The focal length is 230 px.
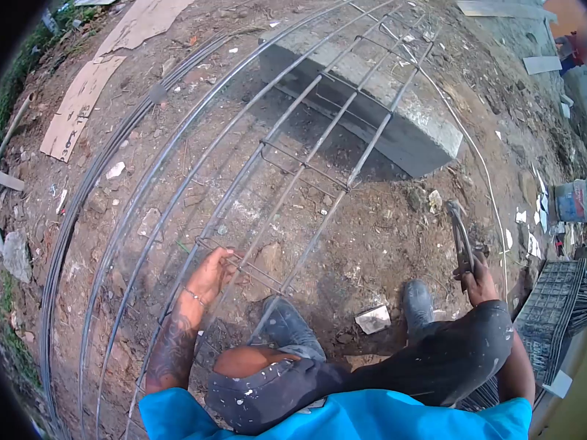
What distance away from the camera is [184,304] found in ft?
1.053

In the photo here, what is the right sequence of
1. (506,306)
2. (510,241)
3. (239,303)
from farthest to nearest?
1. (510,241)
2. (239,303)
3. (506,306)

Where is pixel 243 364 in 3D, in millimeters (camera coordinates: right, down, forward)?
(-57, 151, 198)

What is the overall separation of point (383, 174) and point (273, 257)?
406 millimetres

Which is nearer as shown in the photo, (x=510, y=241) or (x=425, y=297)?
(x=425, y=297)

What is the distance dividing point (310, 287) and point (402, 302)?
30.5 centimetres

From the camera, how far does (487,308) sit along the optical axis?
20.1 cm

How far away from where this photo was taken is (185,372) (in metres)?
0.273

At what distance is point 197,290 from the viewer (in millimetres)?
334

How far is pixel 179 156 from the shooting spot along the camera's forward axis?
606 millimetres

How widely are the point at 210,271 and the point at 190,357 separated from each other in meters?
0.157

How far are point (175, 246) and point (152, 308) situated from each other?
0.218 metres

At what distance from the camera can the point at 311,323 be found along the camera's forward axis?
1.910ft

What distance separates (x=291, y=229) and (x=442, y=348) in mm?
461

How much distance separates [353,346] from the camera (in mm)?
578

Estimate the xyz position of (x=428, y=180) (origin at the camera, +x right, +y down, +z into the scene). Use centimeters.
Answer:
(45.0, -13.6, 65.4)

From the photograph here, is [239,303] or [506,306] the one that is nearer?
[506,306]

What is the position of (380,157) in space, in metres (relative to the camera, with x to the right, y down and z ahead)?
(0.262, -0.195, 0.638)

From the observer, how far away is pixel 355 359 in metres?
0.584

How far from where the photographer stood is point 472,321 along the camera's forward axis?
8.64 inches

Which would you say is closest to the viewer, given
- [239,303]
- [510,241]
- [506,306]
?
[506,306]

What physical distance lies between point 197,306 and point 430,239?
2.182 ft

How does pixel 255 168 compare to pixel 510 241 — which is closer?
pixel 255 168
